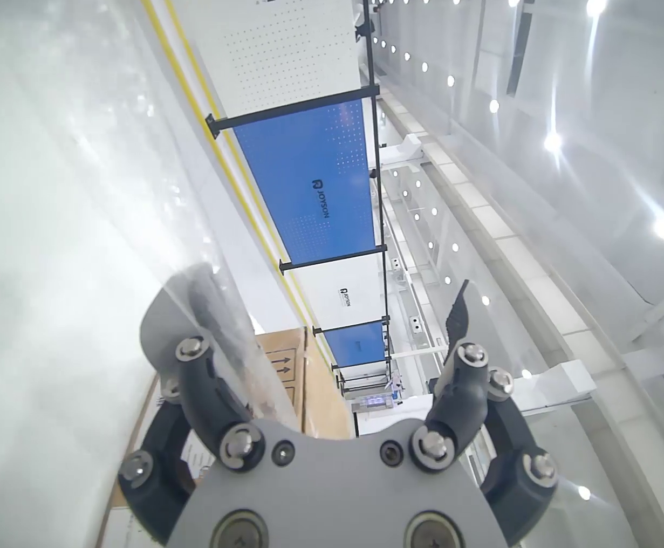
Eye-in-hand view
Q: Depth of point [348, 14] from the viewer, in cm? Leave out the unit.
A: 139.0
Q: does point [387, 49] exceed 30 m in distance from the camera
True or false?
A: False
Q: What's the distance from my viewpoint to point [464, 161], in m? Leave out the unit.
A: 10.105
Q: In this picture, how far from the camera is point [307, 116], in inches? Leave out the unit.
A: 70.7
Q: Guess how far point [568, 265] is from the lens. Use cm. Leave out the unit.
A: 681.9
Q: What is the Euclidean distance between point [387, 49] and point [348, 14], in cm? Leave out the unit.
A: 1371.5
